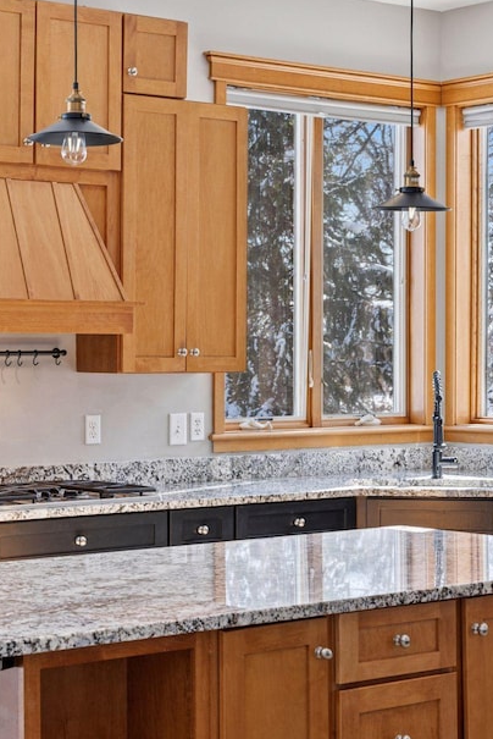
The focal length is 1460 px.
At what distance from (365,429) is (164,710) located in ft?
11.4

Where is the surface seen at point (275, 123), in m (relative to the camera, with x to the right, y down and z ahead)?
(0.12, -1.04, 6.16)

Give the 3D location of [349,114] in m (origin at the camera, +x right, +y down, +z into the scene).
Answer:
(0.45, -1.11, 6.32)

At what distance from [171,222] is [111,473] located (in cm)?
98

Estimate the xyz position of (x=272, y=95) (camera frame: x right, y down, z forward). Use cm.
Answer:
(11, -114, 608)

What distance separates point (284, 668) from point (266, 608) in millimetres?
153

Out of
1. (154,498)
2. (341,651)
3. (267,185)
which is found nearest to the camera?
(341,651)

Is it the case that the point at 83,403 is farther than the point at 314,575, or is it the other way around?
the point at 83,403

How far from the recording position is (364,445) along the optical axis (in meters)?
6.33

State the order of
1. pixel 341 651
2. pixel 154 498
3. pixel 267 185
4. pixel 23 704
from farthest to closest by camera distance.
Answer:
1. pixel 267 185
2. pixel 154 498
3. pixel 341 651
4. pixel 23 704

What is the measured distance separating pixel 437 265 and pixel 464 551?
293 centimetres

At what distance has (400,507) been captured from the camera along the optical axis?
553 centimetres

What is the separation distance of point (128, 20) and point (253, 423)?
68.4 inches

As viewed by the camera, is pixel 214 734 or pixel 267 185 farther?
pixel 267 185

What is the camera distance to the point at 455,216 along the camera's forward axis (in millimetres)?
6531

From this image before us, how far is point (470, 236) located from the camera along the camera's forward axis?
21.4 ft

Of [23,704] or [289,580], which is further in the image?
[289,580]

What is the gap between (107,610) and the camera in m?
2.90

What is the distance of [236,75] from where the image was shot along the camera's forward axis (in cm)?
592

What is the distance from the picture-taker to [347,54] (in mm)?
6272

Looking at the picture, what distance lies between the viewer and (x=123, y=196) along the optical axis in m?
5.29

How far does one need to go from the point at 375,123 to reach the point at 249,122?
68 cm

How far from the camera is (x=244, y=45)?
5956 millimetres
